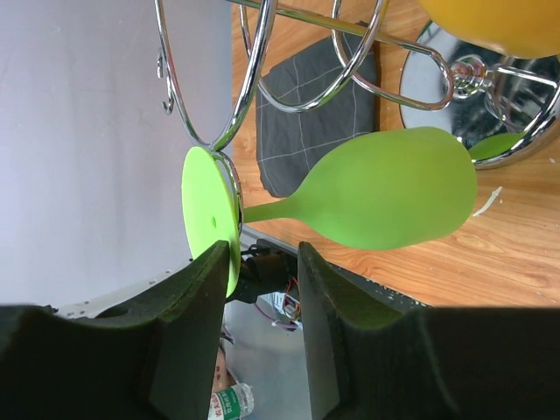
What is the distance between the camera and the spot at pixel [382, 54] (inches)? 14.4
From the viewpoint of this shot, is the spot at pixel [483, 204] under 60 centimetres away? Yes.
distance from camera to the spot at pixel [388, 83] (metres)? 0.363
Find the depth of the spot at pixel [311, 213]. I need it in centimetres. 17.9
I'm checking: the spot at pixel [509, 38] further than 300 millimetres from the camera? No.
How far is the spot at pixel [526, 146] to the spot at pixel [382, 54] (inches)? 7.2
